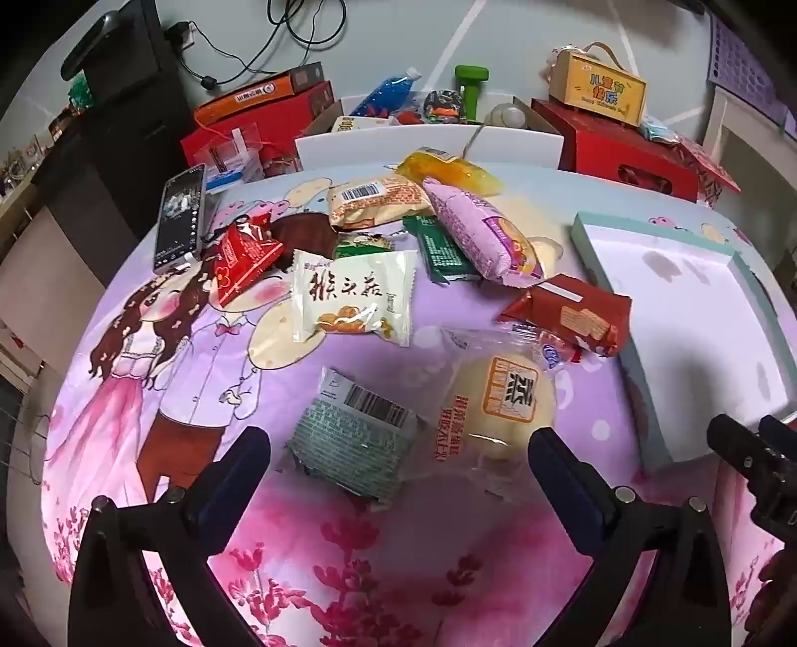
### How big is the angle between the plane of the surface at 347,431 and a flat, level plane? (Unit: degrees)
3

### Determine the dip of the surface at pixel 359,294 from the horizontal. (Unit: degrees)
24

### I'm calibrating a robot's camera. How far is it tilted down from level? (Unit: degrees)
53

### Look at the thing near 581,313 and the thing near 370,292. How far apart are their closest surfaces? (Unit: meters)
0.06

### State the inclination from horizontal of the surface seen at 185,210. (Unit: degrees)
21

